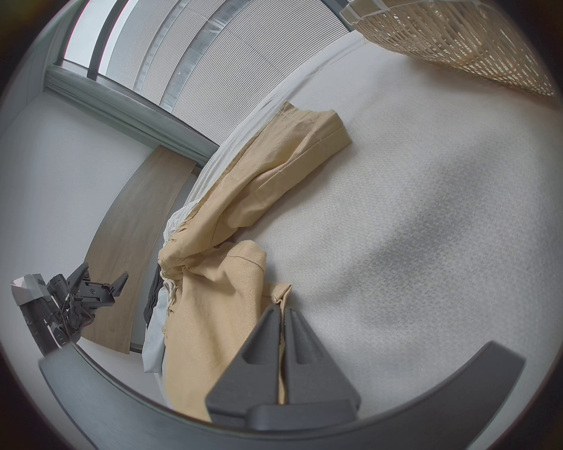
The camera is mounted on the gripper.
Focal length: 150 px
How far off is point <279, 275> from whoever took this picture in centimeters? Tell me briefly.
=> It's about 10.0 centimeters away.
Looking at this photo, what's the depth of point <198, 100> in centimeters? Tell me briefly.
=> I'd say 86.2 centimeters.
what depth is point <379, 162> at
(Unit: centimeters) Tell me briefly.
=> Around 7.5 centimeters.
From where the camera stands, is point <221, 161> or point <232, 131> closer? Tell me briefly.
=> Point <221, 161> sits closer.
